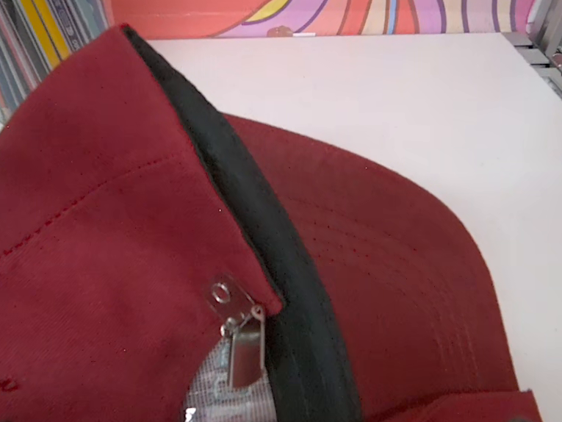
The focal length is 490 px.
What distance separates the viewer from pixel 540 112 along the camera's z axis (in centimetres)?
34.6

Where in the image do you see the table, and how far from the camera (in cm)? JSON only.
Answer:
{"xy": [536, 153], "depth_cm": 31.6}

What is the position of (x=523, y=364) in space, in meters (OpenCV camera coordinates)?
(0.102, 0.059, 0.219)

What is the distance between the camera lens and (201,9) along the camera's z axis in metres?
0.413

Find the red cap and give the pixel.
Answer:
[73,322]

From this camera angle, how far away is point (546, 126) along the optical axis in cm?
33.5

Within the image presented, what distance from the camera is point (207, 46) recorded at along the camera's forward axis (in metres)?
0.385

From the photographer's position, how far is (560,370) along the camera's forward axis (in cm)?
21.8

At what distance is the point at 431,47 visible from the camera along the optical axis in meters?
0.398

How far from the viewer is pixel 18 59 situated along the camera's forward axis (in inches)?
10.65

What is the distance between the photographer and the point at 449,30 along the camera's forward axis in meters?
0.453
